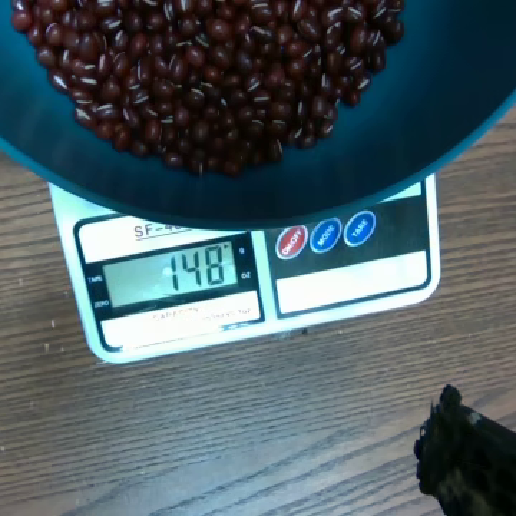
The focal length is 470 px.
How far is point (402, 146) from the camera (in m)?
0.12
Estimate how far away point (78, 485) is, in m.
0.21
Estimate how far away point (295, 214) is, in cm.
10.6
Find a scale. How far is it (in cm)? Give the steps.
Pixel: (181, 288)
Edges: (71, 274), (439, 265)
Size in pixels = sqrt((439 - 71)^2 + (274 - 265)^2) = 368 px
True size: about 15.3 cm
Distance = focal length * true size / size in pixels = 470 * 15.3 / 368 = 19.5 cm
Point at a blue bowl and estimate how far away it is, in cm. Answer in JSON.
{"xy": [472, 55], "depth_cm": 12.4}
